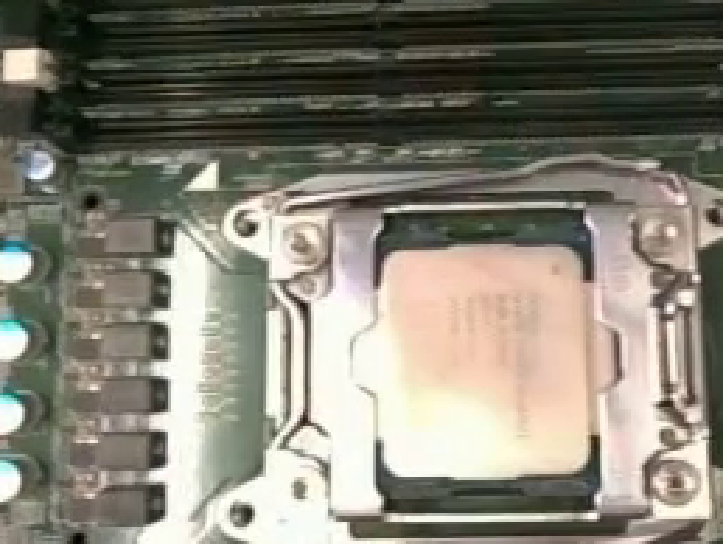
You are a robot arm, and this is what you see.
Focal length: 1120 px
How far is the point at [511, 158] from the point at [715, 542]? (in millimeters) Leave out the unit.
83

Say how far the point at [169, 127] is from the point at [46, 119]. (in millimeters) Leave out the unit.
24

What depth would a depth sensor at the camera report for the point at [715, 542]? (in millimeters) Leave out the unit.
209

Depth reading at the point at [169, 127]? (in millimeters) Leave out the unit.
228

Let me know the depth of the point at [79, 368]. (in millimeters) Leave out the unit.
226

